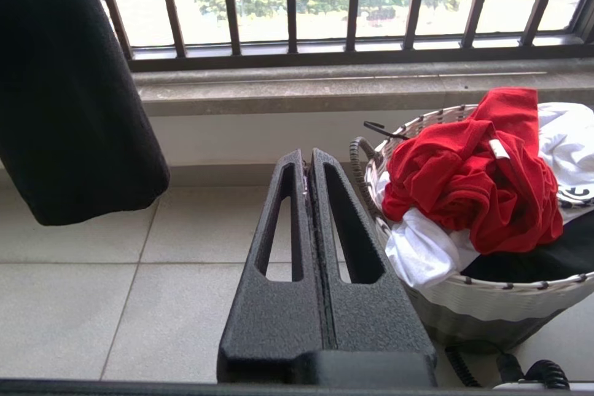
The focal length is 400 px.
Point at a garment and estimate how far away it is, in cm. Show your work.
Location: (468, 170)
Endpoints: (453, 122), (482, 253)
Apparent size = √((482 - 453)² + (253 - 122)²) = 134 px
Real size ≈ 16.5 cm
Depth = focal length · real size / apparent size = 400 · 16.5 / 134 = 49.3 cm
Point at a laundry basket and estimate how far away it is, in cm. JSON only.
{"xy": [470, 308], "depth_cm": 52.2}
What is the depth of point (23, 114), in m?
0.27
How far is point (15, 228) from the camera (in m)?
0.99
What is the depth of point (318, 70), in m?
0.91
